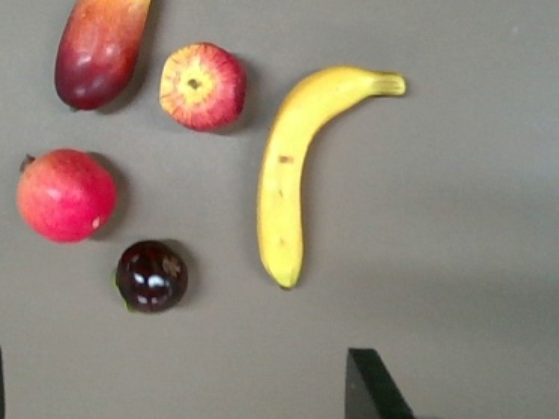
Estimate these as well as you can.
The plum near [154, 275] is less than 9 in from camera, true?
No
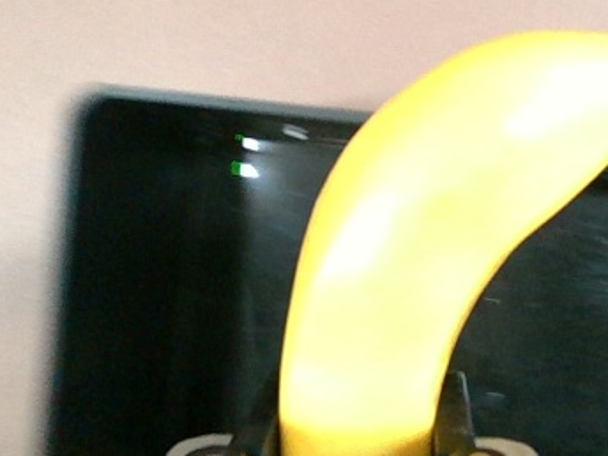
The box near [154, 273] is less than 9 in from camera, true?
No
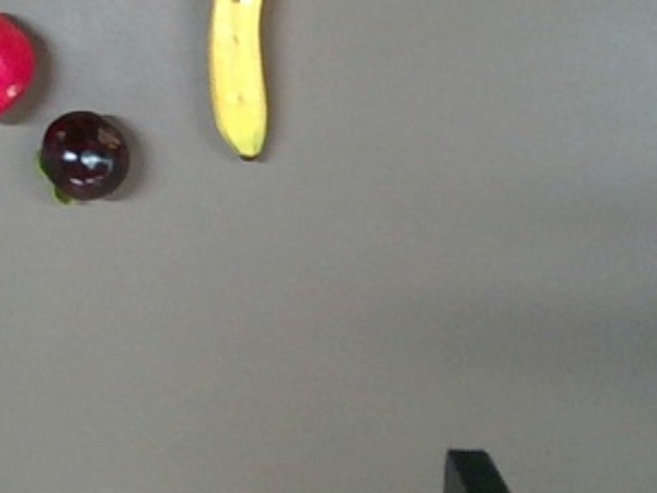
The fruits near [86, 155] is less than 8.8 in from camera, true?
No
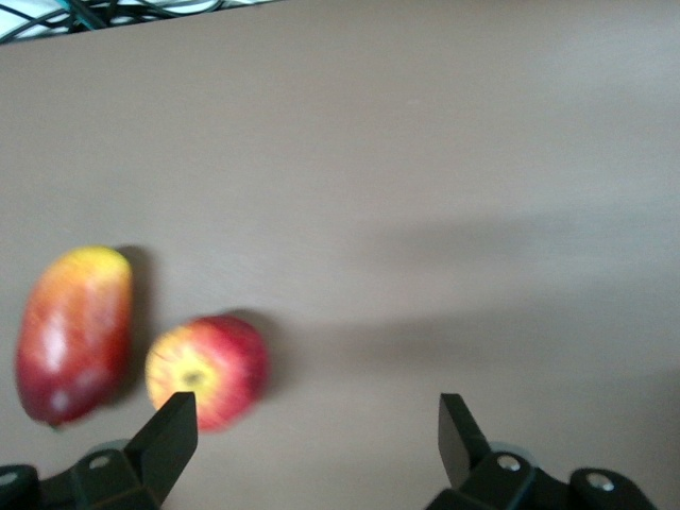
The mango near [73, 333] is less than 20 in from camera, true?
Yes
